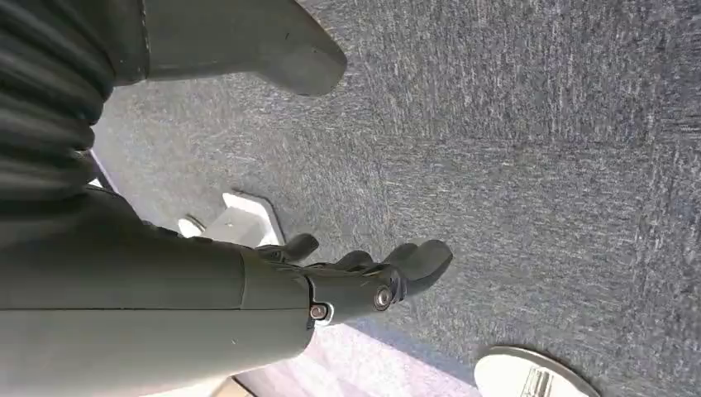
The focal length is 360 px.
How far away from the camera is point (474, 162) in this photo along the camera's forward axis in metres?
0.739

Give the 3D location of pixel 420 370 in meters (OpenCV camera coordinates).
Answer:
(0.258, 0.633, 1.326)

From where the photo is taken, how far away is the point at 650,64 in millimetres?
493

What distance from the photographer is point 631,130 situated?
545 millimetres

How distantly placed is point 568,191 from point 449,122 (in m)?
0.256

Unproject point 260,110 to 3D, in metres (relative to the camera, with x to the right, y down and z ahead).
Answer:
(-0.274, -0.275, 1.086)

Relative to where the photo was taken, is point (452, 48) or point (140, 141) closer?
point (452, 48)

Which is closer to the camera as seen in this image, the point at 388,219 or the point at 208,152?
the point at 388,219

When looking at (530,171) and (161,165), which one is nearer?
(530,171)

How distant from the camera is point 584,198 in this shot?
2.113 ft

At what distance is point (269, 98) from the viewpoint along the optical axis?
103.0 centimetres

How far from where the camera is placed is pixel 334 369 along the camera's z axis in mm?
1886

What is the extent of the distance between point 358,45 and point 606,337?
0.824 m

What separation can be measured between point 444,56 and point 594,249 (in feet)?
1.530

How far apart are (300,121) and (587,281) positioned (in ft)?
2.575

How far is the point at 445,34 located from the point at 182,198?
5.562 ft

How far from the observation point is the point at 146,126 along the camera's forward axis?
1.676m

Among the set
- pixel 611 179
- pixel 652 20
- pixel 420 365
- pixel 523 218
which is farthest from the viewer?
pixel 420 365

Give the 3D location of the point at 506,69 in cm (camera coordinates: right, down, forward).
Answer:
(26.5, -22.4, 60.7)

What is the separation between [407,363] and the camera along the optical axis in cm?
135.6

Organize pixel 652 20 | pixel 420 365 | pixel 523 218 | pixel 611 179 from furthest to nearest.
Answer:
pixel 420 365
pixel 523 218
pixel 611 179
pixel 652 20

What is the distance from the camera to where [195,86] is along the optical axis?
123.3 cm

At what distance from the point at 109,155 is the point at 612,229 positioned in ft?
8.762
